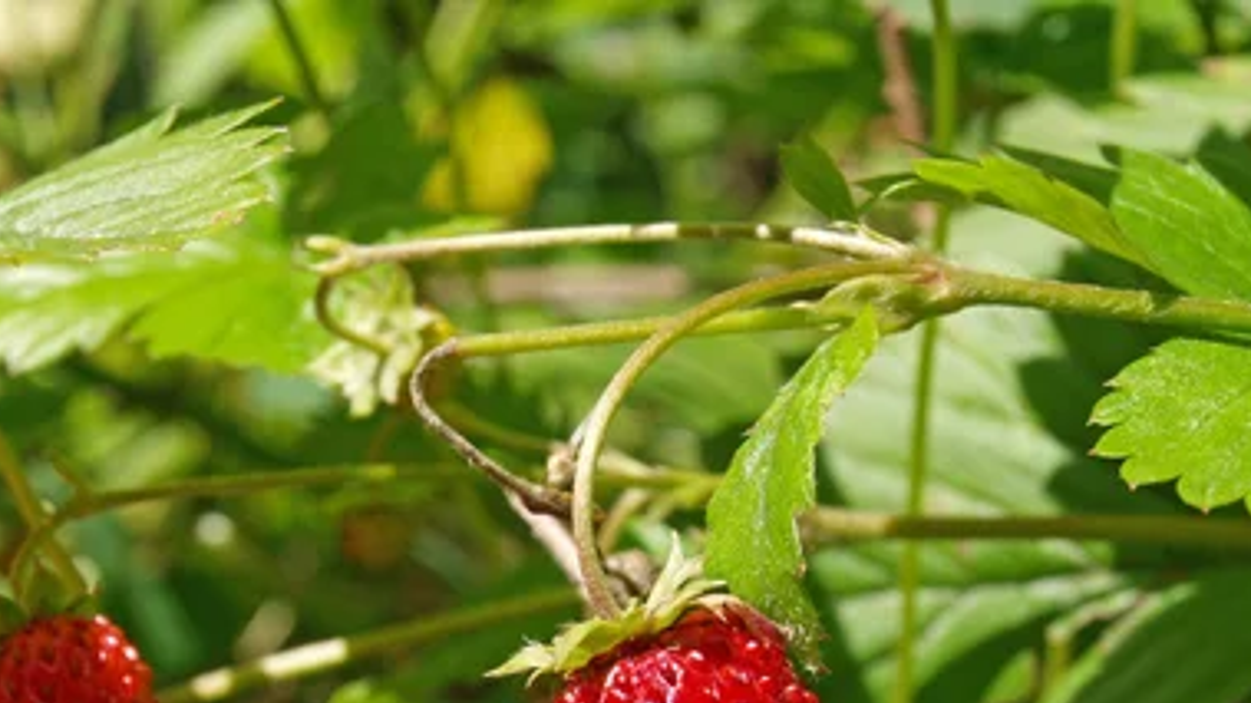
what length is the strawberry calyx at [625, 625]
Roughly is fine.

1cm.

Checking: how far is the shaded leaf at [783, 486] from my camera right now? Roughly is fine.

17cm.

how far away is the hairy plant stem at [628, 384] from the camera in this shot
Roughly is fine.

17cm.

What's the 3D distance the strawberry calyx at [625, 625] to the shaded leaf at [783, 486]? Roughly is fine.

1cm.

